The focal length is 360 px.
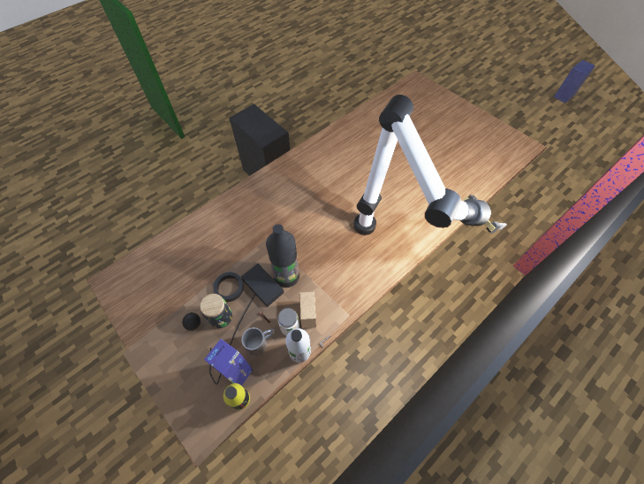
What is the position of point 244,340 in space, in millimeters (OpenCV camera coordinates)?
(-239, 300, 1104)

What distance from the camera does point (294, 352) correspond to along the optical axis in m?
1.013

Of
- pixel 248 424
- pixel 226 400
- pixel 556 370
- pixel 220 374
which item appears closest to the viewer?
pixel 226 400

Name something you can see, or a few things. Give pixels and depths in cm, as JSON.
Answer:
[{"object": "mug", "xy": [254, 341], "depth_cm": 114.9}, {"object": "box", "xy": [262, 285], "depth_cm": 121.6}, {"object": "bottle", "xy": [283, 257], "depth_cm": 105.2}]

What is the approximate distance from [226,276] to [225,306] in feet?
0.544

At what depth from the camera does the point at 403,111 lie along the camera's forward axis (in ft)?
2.842

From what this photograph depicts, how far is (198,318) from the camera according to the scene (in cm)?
114.7

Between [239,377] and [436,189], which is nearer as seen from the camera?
[436,189]

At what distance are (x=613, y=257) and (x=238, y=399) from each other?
2.391 metres

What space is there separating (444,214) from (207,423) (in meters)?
0.865

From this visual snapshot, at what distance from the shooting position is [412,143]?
858mm

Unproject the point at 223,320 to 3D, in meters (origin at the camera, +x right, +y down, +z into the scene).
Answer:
(-0.310, 0.247, 1.130)

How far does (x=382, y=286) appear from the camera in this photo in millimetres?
1251

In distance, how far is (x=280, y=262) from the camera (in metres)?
1.079

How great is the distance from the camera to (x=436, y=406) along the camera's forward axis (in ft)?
3.127

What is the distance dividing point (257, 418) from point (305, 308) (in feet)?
3.240

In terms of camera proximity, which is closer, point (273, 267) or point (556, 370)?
point (273, 267)

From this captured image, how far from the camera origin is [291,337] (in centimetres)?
97.6
